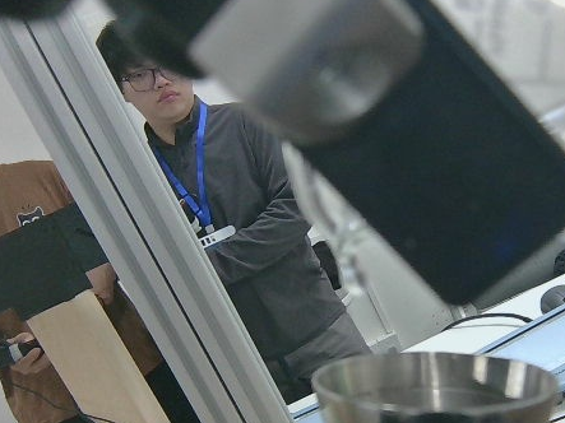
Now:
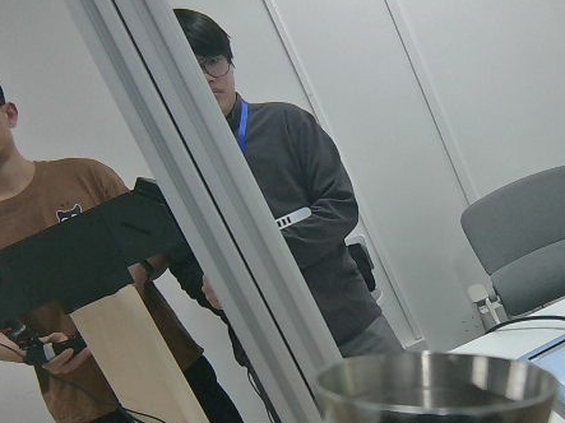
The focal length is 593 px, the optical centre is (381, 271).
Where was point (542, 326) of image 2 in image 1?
[493, 324]
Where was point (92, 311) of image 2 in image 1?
[49, 317]
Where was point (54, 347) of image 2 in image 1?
[20, 347]
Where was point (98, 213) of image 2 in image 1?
[53, 220]
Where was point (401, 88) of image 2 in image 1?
hidden
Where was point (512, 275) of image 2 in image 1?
hidden
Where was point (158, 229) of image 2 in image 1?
hidden
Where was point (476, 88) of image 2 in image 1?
hidden
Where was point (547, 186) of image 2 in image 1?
hidden
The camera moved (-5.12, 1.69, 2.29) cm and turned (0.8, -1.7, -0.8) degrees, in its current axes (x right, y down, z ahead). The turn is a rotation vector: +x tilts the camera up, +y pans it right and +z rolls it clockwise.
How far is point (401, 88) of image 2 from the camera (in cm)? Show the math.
Same point in image 1: hidden, so can't triangulate
Depth ≈ 232.5 cm
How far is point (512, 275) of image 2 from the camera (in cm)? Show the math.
Same point in image 1: hidden, so can't triangulate
Depth ≈ 202.3 cm
